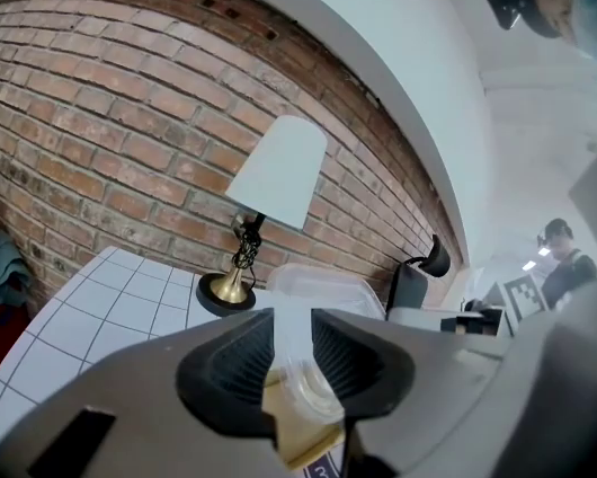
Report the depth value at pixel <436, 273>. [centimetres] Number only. 74.7
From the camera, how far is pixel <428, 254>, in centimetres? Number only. 103.7
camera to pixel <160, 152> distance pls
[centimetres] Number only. 26.4
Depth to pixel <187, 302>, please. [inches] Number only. 10.6
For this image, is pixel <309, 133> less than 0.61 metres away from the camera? yes
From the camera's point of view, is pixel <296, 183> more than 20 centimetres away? yes
